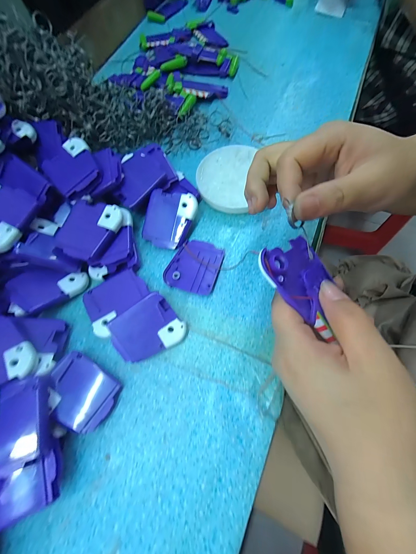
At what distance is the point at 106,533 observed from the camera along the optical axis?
17.4 cm

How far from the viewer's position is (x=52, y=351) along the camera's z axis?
206mm

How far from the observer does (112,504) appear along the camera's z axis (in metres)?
0.178

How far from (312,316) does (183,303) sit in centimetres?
12.4

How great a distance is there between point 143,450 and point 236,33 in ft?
2.071

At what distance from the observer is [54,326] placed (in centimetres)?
21.9

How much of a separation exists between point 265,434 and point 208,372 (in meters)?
0.067

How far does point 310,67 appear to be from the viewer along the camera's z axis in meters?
0.361

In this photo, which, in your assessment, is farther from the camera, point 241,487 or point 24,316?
point 24,316

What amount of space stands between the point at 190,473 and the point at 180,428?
0.032m

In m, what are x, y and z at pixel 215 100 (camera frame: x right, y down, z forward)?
(0.011, -0.260, 0.339)

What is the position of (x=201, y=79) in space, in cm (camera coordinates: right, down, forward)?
(-1.1, -30.9, 36.0)

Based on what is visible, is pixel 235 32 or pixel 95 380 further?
pixel 235 32

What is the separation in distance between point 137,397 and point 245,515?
0.121 meters

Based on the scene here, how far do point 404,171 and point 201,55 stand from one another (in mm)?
379

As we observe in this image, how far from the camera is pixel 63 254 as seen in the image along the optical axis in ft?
0.734

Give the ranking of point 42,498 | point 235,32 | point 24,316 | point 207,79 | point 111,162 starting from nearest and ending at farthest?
point 42,498 → point 24,316 → point 111,162 → point 207,79 → point 235,32

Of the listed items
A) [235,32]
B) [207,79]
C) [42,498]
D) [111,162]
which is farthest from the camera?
[235,32]

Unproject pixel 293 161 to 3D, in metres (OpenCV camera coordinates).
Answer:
(0.055, -0.075, 0.149)

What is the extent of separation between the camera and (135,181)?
258 millimetres

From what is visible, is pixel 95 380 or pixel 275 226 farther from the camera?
pixel 275 226

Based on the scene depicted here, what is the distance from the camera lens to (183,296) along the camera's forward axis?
237 mm

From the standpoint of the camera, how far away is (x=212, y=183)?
26.6cm
